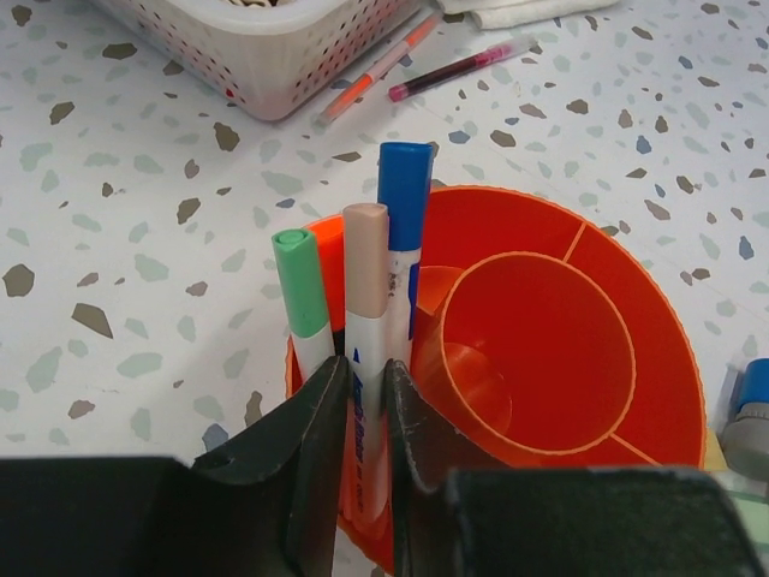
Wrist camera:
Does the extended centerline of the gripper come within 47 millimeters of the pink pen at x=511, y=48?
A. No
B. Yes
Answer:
A
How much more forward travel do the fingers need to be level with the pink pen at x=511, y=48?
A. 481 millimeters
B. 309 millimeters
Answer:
B
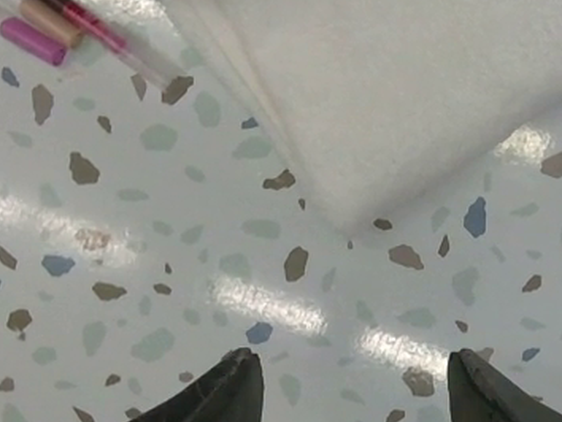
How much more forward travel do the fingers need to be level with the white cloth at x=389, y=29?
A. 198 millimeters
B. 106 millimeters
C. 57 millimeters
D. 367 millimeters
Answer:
A
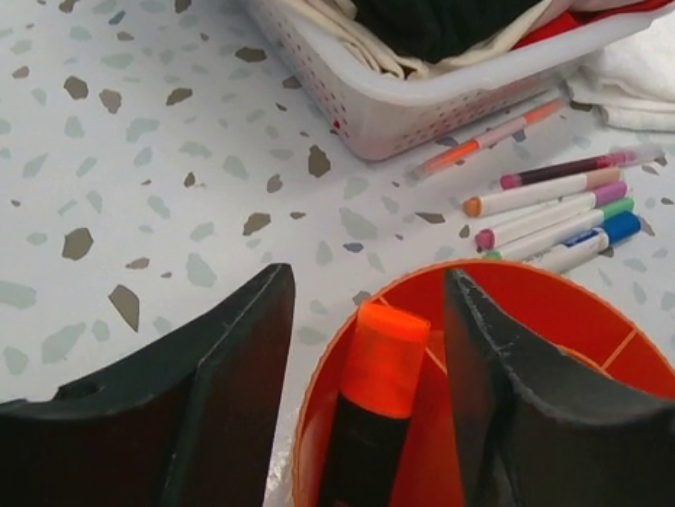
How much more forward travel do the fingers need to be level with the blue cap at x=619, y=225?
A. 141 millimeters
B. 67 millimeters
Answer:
A
